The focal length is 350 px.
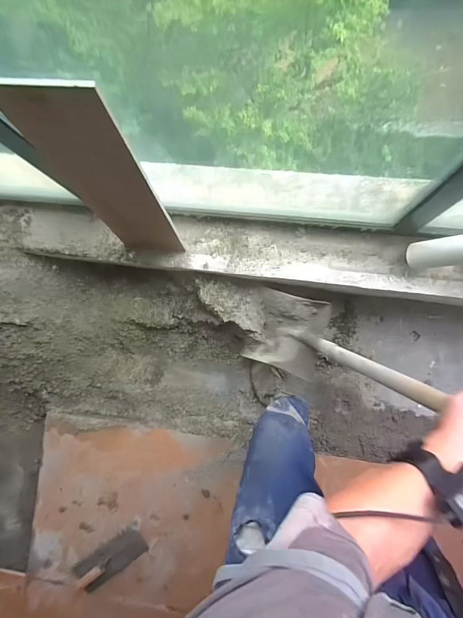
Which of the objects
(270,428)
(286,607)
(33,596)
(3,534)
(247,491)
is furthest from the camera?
(3,534)

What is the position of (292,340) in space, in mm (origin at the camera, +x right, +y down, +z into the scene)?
(185, 98, 1058)

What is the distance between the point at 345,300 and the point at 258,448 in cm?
67.8

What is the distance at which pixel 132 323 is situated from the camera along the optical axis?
1.209m

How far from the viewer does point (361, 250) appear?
1028 mm

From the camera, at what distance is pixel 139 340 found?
4.108ft

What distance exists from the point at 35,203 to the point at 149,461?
942 mm

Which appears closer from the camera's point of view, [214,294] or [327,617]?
[327,617]

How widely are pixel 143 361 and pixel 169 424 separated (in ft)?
0.813

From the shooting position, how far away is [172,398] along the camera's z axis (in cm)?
122.5

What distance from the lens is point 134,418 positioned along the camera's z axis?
1.219 m

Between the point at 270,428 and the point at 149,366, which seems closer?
the point at 270,428

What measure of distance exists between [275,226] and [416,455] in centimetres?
78.3

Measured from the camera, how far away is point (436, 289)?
1.008 meters

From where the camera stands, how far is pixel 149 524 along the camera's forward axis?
3.846 ft

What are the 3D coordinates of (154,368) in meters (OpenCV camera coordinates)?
(-0.286, 0.220, 1.277)

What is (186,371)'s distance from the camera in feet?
4.166

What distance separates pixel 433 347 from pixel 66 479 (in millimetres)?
1346

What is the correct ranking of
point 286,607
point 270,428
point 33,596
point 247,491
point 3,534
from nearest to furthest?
point 286,607 < point 247,491 < point 270,428 < point 33,596 < point 3,534

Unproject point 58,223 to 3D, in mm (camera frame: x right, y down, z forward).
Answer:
(-554, -271, 1123)

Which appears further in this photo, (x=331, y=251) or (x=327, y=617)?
(x=331, y=251)

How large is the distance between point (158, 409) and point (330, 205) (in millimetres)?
881

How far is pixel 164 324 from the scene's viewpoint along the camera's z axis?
1198 millimetres
